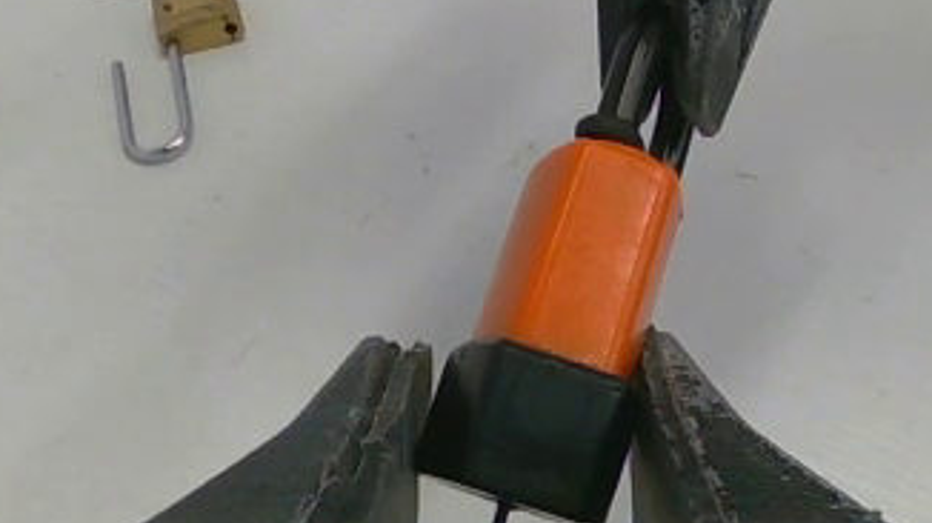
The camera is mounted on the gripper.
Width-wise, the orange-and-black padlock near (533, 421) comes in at 18 mm.
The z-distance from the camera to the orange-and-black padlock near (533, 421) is 117 mm.
